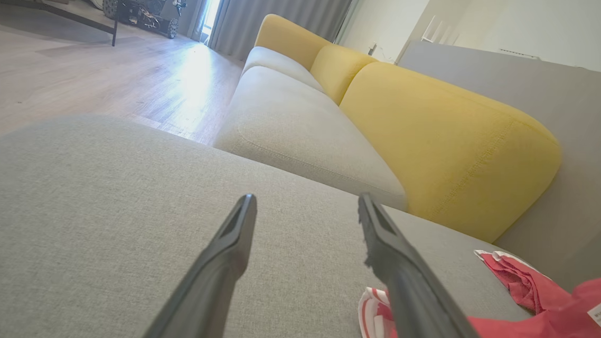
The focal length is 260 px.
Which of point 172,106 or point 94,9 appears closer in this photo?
point 172,106

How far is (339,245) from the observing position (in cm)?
32.1

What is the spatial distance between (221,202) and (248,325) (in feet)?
0.480

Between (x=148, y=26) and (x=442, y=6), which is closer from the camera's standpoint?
(x=442, y=6)

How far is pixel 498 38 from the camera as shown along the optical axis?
139.5cm

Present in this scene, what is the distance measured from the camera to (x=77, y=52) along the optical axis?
145.2 cm

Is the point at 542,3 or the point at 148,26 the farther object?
the point at 148,26

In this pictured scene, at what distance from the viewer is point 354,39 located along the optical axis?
9.060 ft

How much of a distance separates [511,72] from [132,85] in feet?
5.844

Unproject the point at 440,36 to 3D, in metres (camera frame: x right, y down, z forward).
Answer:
(0.939, -0.892, 1.719)

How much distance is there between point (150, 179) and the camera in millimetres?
296

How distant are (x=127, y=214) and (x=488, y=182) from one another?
2.601 ft

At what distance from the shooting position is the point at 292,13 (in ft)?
10.830

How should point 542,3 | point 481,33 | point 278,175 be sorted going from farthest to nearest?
point 481,33
point 542,3
point 278,175

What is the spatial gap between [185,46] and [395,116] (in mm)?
2618

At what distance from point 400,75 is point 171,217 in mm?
1190

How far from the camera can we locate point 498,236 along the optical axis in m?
0.792

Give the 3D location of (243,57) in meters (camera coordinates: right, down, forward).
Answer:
(-0.743, -1.466, 3.446)

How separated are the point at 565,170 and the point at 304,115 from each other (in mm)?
798

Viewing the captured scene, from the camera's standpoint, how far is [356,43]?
269.9 cm

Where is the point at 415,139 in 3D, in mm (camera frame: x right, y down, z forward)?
(395, -102, 880)

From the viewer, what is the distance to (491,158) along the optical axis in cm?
64.8

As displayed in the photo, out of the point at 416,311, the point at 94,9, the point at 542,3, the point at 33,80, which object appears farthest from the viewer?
the point at 94,9
